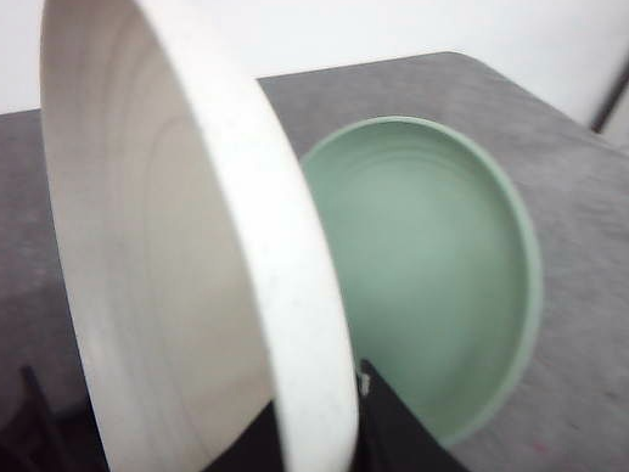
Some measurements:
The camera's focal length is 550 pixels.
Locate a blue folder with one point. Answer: This image doesn't seem to have a blue folder in it.
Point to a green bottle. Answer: I can't tell, because I don't see any green bottle.
